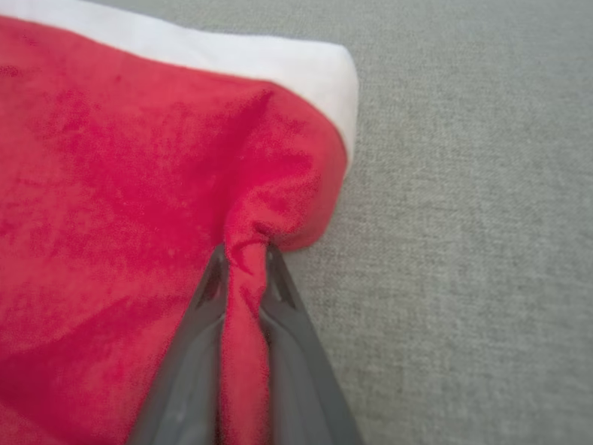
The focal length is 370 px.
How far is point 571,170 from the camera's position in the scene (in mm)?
124

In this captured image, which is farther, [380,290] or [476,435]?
[380,290]

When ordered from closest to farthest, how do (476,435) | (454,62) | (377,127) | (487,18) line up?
(476,435) → (377,127) → (454,62) → (487,18)

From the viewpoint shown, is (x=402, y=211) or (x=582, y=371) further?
(x=402, y=211)

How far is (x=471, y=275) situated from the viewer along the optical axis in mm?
102

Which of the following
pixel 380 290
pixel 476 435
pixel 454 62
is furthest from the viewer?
pixel 454 62

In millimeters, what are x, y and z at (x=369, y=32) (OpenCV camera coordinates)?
(35, -94, 190)

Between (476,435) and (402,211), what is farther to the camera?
(402,211)

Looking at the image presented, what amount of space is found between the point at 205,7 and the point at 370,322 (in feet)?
0.700

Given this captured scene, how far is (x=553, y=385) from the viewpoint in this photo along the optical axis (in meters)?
0.085

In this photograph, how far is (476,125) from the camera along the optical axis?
5.46 inches

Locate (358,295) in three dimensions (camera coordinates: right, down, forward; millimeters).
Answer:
(16, 19, 98)

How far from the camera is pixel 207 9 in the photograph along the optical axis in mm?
220

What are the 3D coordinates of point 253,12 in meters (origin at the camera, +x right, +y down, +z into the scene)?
(-0.025, -0.121, 0.216)

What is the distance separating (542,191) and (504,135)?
2.6cm

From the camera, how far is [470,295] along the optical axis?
98 mm

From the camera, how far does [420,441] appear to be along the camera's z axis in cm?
7.8

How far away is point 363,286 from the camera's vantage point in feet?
0.327

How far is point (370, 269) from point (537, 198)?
57 mm

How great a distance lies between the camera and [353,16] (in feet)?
0.671

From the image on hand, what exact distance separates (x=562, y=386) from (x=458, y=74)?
124 millimetres
